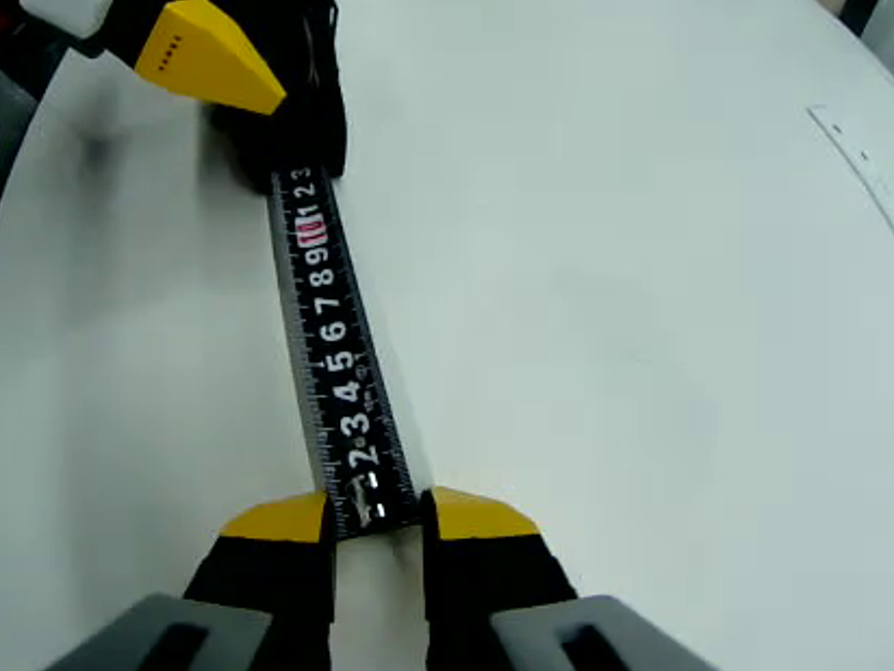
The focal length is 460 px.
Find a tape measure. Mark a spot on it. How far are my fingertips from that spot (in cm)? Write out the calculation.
Where the fingertips would meet: pixel (397, 486), depth: about 12.5 cm
Tape measure: pixel (348, 418), depth: about 12.4 cm
Forward = object depth - fingertip depth = 12.4 - 12.5 = -0.1 cm
Right of the fingertips: about -1.4 cm
Down from the fingertips: about -2.2 cm
Straight-line distance = sqrt(forward^2 + right^2 + down^2) = sqrt((-0.1)^2 + (-1.4)^2 + (-2.2)^2) = 2.6 cm
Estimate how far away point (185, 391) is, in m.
0.145
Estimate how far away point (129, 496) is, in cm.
12.5
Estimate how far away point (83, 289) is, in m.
0.167
